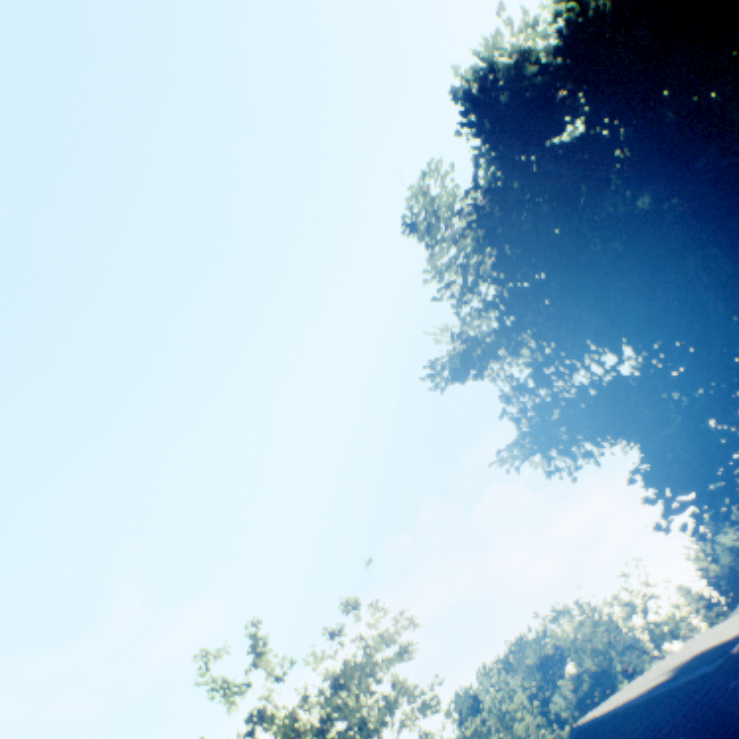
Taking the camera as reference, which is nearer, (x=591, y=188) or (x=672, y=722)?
(x=672, y=722)

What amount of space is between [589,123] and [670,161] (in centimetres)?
324

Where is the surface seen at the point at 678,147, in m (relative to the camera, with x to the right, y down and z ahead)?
(11.08, -7.82, 22.72)

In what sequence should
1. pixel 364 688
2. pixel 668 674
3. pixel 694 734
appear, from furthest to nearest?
pixel 364 688, pixel 668 674, pixel 694 734

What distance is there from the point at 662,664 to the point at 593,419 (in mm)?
14192

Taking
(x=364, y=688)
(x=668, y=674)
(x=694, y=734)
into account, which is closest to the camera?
(x=694, y=734)

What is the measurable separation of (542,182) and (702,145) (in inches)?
232

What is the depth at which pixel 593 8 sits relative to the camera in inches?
839

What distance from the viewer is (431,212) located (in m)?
30.7

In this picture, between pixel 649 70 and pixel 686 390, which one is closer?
pixel 649 70

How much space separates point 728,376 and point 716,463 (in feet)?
13.3

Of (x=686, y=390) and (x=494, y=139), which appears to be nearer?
(x=686, y=390)

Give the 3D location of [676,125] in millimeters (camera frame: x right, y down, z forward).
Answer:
(10068, -7841, 20871)

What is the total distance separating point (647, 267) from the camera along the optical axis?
870 inches

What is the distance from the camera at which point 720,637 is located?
94.0 feet

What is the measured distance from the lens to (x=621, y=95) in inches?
820

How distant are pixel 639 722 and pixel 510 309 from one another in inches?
727

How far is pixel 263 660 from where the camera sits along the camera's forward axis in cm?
2542

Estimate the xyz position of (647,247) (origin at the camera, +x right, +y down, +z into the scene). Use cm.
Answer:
(961, -413, 2160)

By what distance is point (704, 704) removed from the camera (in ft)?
69.3

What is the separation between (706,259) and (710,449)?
322 inches

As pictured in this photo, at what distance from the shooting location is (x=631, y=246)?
77.1ft

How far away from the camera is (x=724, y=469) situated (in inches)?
996
